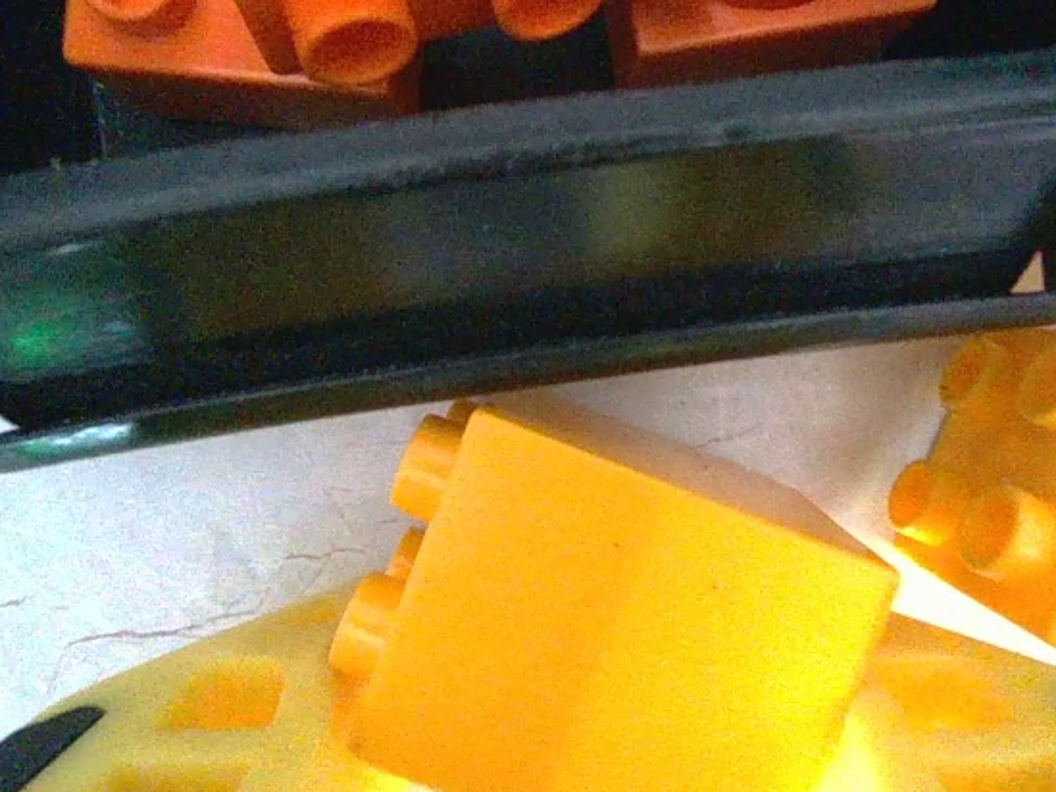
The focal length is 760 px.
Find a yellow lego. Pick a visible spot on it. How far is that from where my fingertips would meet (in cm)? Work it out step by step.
Where the fingertips would meet: at (580, 624), depth: about 9.3 cm
Yellow lego: at (595, 629), depth: about 6.0 cm
Forward = object depth - fingertip depth = 6.0 - 9.3 = -3.3 cm
Right of the fingertips: about 0.1 cm
Down from the fingertips: about -1.2 cm
Straight-line distance = sqrt(forward^2 + right^2 + down^2) = sqrt((-3.3)^2 + 0.1^2 + (-1.2)^2) = 3.5 cm
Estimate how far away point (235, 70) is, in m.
0.072
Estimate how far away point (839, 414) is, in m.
0.097
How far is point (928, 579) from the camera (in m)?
0.097
